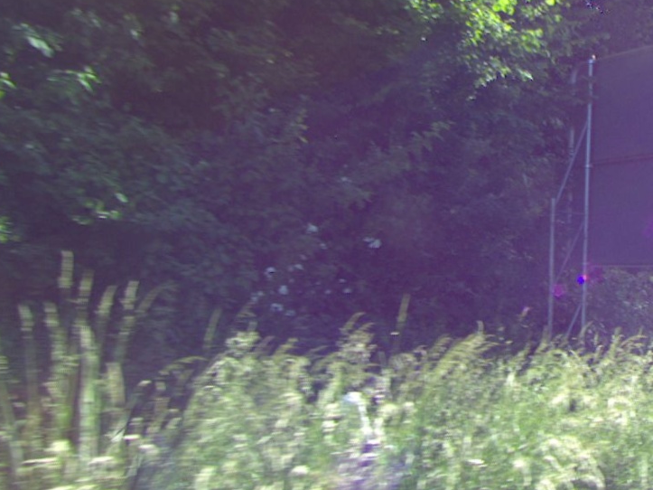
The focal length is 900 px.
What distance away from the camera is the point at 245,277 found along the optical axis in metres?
7.24

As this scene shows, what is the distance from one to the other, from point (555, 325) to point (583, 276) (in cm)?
147

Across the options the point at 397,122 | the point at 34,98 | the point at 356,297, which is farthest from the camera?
the point at 397,122

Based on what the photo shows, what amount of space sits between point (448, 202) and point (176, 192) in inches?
116

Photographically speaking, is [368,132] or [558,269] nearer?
[368,132]

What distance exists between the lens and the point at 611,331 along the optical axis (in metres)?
9.71

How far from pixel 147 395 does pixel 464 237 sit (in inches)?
171

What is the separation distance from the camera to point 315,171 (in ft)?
27.6

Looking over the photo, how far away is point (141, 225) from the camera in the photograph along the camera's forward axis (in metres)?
6.82

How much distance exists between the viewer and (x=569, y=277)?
1012 cm

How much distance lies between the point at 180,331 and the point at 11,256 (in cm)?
124

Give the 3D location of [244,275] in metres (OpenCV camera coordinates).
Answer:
(-0.62, 0.24, 7.27)

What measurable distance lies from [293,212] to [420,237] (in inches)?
46.5

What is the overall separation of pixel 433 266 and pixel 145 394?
4.07m

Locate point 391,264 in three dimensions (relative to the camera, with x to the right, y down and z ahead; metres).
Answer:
(0.70, 0.20, 9.51)

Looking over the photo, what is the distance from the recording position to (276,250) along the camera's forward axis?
7825mm

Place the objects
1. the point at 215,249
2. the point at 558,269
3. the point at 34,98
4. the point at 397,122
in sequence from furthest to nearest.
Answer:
the point at 558,269
the point at 397,122
the point at 215,249
the point at 34,98

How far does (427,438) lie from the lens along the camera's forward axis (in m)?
5.59

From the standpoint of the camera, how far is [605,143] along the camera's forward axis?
9186 millimetres

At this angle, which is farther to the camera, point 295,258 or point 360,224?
point 360,224

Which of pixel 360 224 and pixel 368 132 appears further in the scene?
pixel 368 132

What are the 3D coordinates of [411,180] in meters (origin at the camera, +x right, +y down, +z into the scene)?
(0.76, -0.55, 7.94)

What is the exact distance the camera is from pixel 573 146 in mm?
9421
